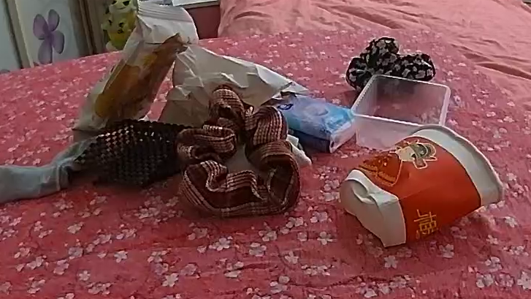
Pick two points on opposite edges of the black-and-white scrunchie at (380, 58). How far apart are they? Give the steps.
Real size ≈ 8.2 cm
Opposite edges: (347, 67), (428, 56)
Size in pixels = √((428 - 347)² + (67 - 56)²) = 82 px
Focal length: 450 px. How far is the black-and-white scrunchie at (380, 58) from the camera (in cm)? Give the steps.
Depth = focal length × real size / size in pixels = 450 × 8.2 / 82 = 45.0 cm
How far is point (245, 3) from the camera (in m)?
1.781
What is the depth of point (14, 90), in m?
0.508
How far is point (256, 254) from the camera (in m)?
0.265
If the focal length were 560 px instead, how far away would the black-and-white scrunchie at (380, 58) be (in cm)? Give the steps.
Depth = focal length × real size / size in pixels = 560 × 8.2 / 82 = 56.0 cm
